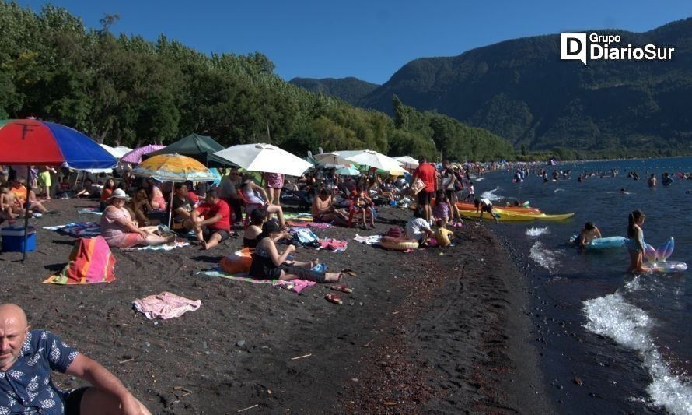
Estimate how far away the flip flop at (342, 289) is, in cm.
794.1
